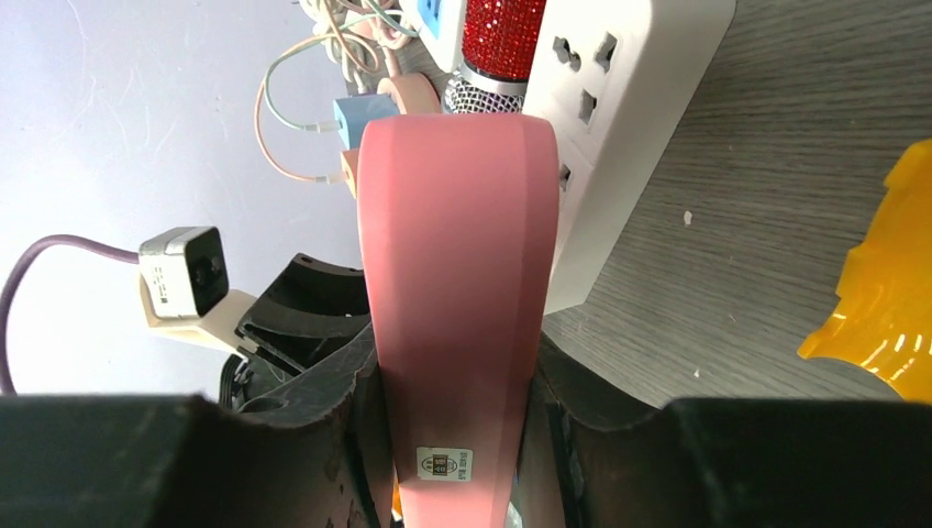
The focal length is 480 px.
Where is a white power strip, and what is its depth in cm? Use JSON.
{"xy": [622, 55], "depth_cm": 13.7}
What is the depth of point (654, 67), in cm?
13.7
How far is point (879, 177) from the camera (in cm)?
11.3
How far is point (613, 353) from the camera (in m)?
0.233
